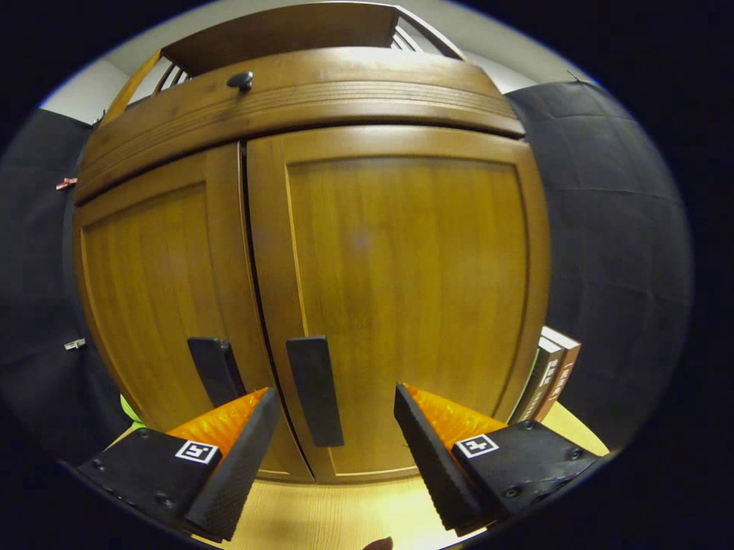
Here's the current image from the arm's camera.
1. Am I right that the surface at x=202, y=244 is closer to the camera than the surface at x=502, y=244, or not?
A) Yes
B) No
A)
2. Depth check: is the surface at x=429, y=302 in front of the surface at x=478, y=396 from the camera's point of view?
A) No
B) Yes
B)
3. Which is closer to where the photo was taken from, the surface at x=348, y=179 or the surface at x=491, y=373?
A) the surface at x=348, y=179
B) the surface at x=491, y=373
A)
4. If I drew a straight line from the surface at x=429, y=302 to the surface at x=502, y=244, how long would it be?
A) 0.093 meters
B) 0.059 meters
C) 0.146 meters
A)
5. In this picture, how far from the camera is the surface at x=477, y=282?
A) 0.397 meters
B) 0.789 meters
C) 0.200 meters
C)
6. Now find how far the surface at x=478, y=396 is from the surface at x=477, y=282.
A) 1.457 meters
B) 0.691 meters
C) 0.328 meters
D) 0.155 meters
D)
